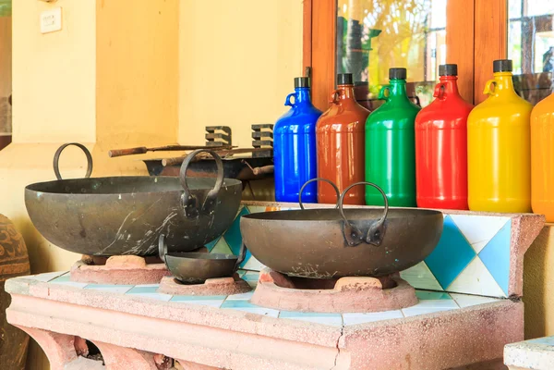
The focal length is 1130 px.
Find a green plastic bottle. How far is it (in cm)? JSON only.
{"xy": [391, 144], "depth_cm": 287.7}
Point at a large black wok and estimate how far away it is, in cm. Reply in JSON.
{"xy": [132, 210], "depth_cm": 272.4}
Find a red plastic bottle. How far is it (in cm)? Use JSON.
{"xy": [441, 147], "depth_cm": 278.8}
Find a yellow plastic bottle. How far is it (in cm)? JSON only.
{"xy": [499, 148], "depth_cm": 268.7}
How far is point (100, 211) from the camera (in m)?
2.726
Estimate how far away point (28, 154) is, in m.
3.742
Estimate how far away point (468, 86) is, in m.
2.964
